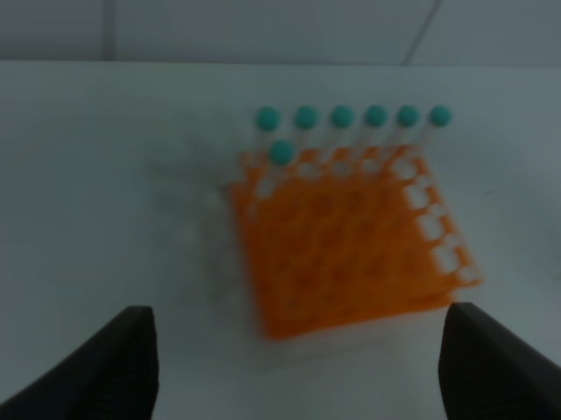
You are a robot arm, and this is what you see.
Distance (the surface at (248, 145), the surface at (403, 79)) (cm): 29
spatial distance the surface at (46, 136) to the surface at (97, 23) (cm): 14
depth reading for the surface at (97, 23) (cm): 47
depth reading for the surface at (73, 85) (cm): 48
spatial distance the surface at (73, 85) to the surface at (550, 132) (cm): 67
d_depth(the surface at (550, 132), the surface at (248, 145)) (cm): 18
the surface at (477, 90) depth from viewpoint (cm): 68
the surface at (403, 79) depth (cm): 64
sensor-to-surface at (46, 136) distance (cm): 43
